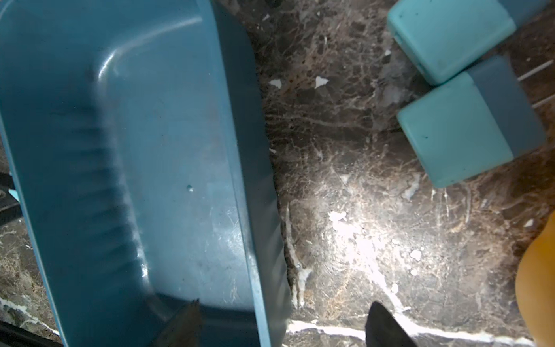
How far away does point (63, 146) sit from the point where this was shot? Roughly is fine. I'd say 19 centimetres.
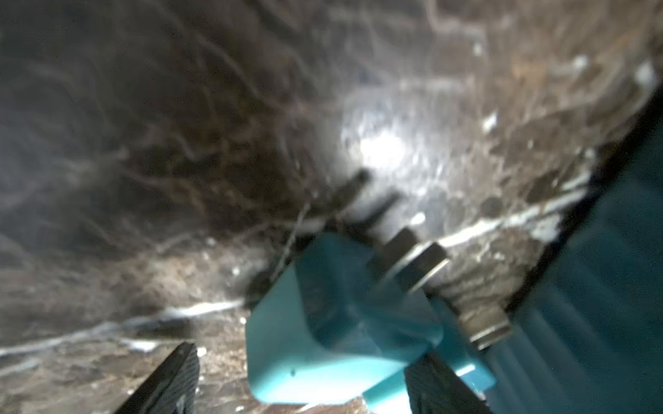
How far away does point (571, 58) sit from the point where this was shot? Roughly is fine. I'd say 7 centimetres.
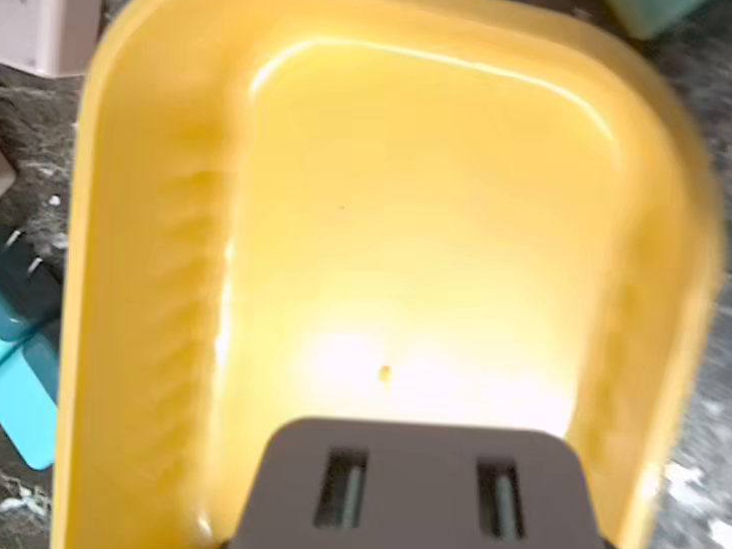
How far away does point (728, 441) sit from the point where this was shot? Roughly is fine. I'd say 22 centimetres.
